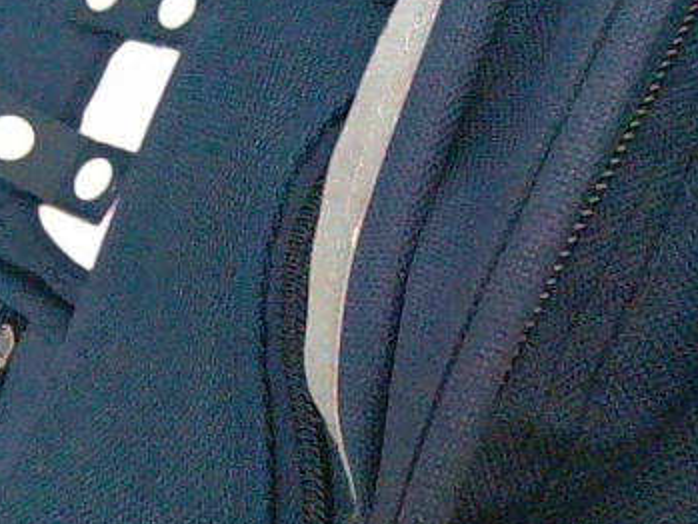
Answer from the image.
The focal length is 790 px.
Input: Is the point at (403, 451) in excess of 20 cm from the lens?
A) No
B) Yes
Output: A)
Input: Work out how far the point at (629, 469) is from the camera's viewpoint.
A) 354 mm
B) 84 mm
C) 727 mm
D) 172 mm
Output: B)
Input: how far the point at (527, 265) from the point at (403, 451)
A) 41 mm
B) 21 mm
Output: B)
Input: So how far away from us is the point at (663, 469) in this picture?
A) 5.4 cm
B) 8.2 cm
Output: B)
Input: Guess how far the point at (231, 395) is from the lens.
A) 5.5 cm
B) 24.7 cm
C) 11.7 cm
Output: C)
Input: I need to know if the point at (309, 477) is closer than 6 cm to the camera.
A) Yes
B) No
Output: B)
